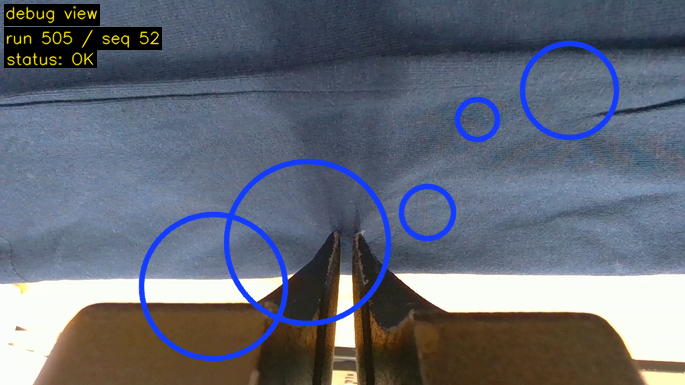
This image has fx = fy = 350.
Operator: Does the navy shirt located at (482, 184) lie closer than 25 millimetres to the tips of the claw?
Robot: No
